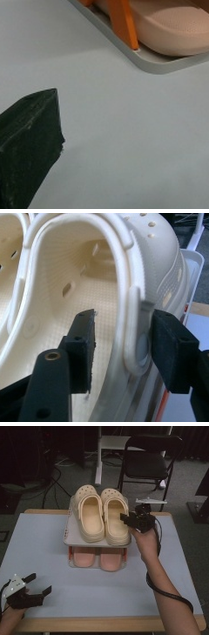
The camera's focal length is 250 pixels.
Which sits further from the lens, the orange support at (117, 4) or point (28, 20)? Answer in a sentence.
Point (28, 20) is further away.
Along the optical axis, what's the offset from point (134, 146) to point (126, 30)? Answer in a sentence.
It's 6.3 cm deeper.
depth from camera for point (20, 43)
Tell me briefly.
Looks like 25.6 cm.
Who's closer to the camera, point (6, 123) or point (186, 41)? Answer in a sentence.
Point (6, 123) is in front.
Taking depth into account, what's the distance between the orange support at (117, 4) and point (134, 146)? Answer in a sentence.
I'd say 13.8 cm.
